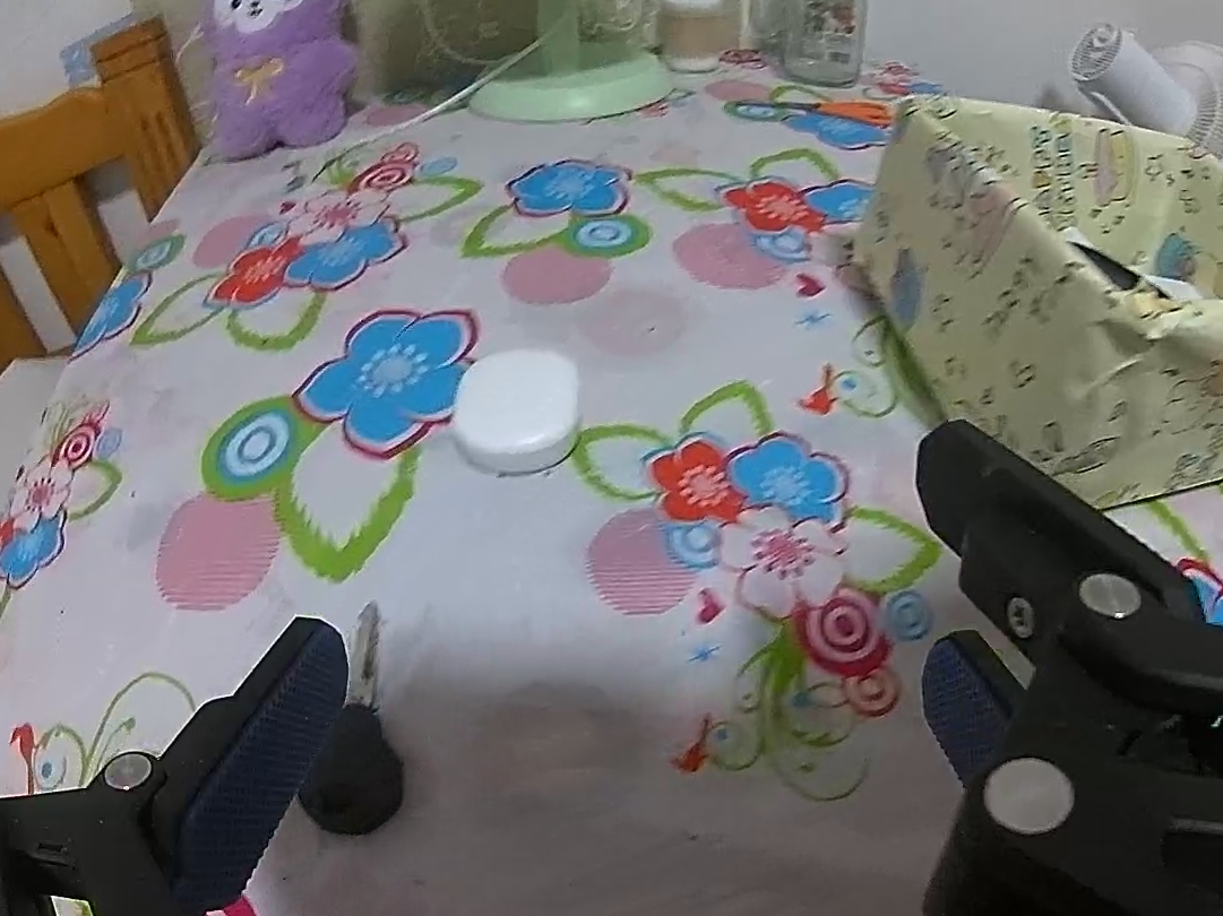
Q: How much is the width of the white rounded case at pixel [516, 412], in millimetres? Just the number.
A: 46
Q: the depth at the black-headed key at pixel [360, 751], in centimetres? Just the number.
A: 16.6
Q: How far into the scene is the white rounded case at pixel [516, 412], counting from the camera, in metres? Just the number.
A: 0.240
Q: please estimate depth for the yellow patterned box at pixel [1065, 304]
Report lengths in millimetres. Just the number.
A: 164
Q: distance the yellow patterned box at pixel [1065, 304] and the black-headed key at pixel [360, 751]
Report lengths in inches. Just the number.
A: 9.1
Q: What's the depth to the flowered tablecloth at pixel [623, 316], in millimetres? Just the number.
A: 305
